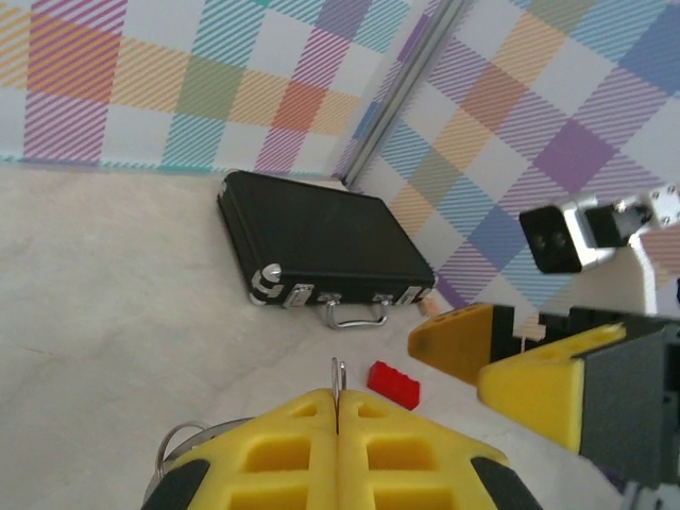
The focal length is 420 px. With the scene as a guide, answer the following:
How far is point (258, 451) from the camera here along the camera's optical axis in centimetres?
7.0

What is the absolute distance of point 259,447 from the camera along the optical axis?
0.071 m

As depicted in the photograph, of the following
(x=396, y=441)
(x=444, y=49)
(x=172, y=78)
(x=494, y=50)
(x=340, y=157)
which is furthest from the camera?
(x=340, y=157)

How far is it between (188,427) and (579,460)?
549 millimetres

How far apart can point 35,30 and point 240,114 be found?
0.284 m

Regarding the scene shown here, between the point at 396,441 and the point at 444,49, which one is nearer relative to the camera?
the point at 396,441

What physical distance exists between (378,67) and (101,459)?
73.6cm

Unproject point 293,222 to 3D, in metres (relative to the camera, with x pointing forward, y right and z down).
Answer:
(0.562, -0.054, -0.045)

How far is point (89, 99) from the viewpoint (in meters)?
0.517

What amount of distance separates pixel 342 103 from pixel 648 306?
2.220 feet

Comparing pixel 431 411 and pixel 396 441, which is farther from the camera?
pixel 431 411

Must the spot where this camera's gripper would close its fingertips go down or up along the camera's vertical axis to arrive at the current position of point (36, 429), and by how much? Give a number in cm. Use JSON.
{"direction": "down", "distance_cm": 9.5}

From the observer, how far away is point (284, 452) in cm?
7.2

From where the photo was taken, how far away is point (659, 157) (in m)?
0.582

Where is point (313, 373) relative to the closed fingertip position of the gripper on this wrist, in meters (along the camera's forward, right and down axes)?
(0.383, -0.024, 0.098)

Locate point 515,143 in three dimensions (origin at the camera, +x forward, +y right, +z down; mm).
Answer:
(713, 313, -193)

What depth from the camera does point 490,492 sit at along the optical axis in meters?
0.056

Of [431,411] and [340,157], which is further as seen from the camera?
[340,157]

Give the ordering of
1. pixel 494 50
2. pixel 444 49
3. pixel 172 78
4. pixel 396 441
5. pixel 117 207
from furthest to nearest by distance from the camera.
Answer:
pixel 444 49
pixel 494 50
pixel 172 78
pixel 117 207
pixel 396 441

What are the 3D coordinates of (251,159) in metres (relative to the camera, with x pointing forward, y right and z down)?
(0.752, -0.149, -0.174)

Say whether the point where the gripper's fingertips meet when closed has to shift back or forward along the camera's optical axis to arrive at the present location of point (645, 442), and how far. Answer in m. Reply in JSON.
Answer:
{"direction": "forward", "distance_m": 0.058}

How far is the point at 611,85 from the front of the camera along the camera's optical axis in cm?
61.2

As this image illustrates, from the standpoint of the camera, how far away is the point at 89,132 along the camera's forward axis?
0.545m

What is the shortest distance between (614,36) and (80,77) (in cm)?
72.9

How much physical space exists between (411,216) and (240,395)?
56.7cm

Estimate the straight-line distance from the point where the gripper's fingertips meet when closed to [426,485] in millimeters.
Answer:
36

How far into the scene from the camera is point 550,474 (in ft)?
1.779
